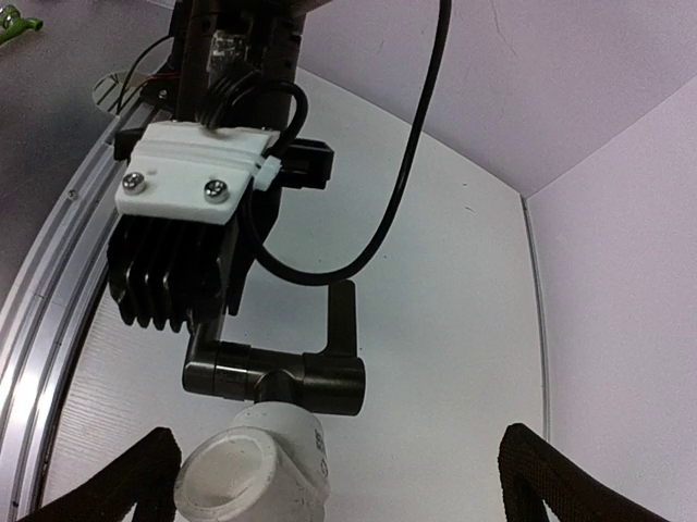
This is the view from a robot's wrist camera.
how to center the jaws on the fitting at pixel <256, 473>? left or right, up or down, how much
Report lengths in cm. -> left: 2.7cm, then down: 1.0cm
